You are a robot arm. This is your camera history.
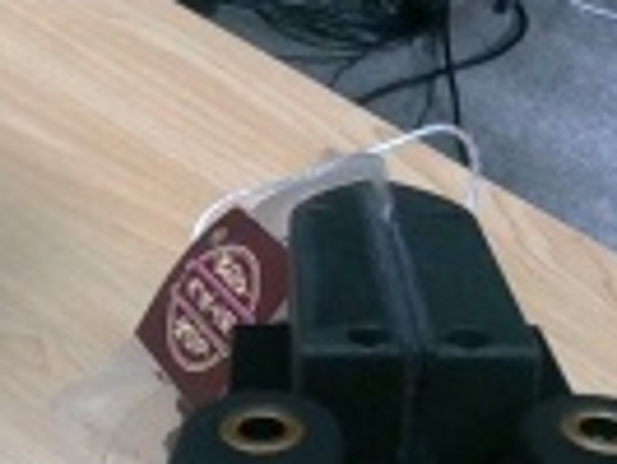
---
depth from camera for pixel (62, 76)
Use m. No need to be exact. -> It's roughly 0.42 metres from the lens.
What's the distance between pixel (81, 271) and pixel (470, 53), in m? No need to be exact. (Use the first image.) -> About 1.39 metres, straight-line.
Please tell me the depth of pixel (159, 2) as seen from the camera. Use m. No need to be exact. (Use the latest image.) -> Estimated at 0.48 metres.
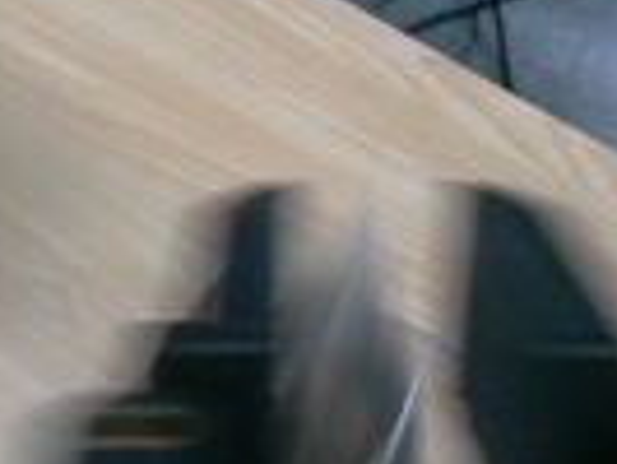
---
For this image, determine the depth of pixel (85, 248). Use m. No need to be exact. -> It's about 0.31 metres away.
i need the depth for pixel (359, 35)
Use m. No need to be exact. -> Its depth is about 0.41 metres.
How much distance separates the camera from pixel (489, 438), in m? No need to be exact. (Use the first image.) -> It's 0.08 metres away.
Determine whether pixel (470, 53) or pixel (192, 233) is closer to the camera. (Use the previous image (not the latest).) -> Looks like pixel (192, 233).
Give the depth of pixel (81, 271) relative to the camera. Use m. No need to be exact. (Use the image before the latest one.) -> 0.34 metres from the camera.
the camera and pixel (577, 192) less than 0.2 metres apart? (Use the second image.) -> No.
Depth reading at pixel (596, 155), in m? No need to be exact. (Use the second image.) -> Approximately 0.38 metres.
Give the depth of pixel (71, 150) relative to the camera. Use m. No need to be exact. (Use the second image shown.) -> Approximately 0.34 metres.
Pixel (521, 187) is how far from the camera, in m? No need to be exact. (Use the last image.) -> Somewhere near 0.36 metres.
